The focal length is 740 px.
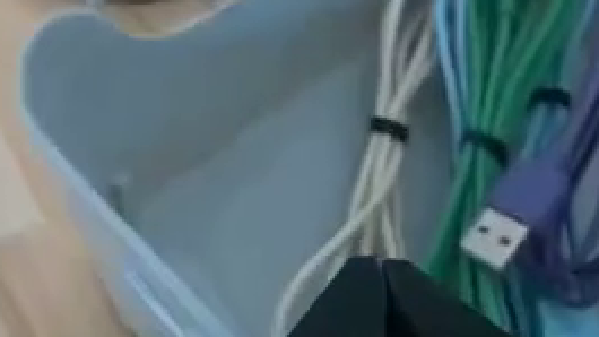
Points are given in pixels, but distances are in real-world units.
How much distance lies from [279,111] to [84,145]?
0.078 m

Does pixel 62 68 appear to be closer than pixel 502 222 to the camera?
Yes

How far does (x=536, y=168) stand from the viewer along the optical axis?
18.2 cm

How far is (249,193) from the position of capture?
21.7 cm

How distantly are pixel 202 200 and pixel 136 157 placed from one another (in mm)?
29

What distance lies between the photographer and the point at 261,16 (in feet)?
0.633

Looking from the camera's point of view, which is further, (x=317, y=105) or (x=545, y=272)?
(x=317, y=105)

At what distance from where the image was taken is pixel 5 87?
22.8cm

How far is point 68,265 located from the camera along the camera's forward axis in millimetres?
200

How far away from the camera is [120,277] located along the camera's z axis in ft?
0.497

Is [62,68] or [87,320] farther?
[87,320]

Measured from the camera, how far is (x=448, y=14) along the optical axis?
8.53 inches

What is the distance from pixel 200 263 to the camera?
20.3 cm

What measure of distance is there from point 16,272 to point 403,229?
0.348 ft

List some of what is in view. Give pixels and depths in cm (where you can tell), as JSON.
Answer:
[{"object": "cream cable", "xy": [383, 148]}, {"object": "silver USB plug", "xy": [496, 236], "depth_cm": 17.5}, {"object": "green cable", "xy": [496, 91]}]

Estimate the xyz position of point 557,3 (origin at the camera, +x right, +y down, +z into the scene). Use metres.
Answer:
(0.072, -0.046, 0.205)

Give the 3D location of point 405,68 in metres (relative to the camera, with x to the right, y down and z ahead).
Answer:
(0.032, -0.030, 0.222)
